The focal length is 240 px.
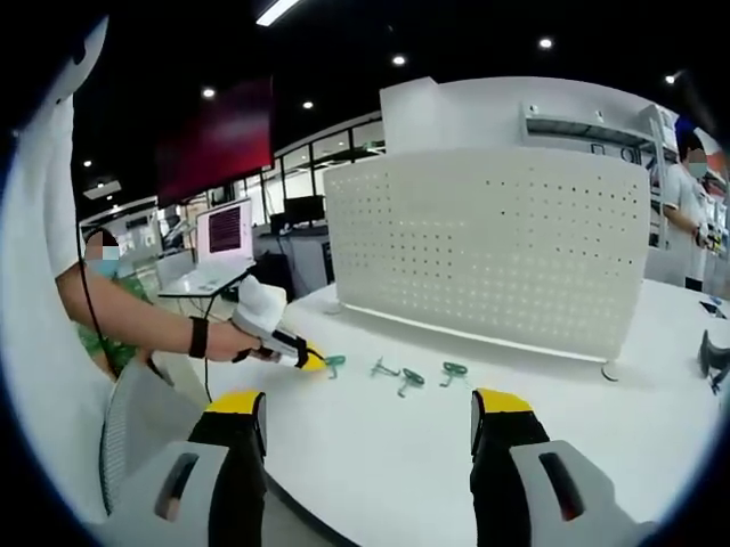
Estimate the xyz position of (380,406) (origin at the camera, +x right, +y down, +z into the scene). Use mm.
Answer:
(17, 185, 325)

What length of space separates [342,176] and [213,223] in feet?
2.03

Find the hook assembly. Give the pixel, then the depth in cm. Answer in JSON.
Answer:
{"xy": [333, 364], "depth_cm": 43.1}

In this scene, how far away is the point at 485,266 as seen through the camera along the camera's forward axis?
0.40 meters

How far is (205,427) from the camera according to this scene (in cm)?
6.3

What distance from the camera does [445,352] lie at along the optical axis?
1.415 feet

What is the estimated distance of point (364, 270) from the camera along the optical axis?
584 mm

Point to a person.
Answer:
(690, 182)

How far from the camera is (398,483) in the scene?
0.655 feet

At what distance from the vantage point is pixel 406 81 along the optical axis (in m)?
2.32

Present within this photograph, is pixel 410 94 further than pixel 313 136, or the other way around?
pixel 313 136

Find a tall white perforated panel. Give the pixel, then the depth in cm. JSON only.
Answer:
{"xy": [491, 245], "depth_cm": 38.5}

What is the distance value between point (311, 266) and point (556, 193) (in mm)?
2339

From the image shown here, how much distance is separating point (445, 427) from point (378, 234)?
0.41 meters

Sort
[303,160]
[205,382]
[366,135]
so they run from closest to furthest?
[205,382] → [366,135] → [303,160]

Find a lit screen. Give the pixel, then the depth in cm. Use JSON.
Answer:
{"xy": [225, 234], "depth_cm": 79.1}

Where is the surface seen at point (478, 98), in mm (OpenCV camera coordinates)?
(1255, -2113, 1957)

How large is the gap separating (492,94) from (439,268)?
2821 millimetres

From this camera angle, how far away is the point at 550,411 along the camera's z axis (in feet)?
0.79

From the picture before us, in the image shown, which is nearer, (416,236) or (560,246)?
(560,246)

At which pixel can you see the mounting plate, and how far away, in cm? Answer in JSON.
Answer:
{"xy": [411, 378], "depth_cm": 36.9}

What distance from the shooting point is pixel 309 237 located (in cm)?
236.2
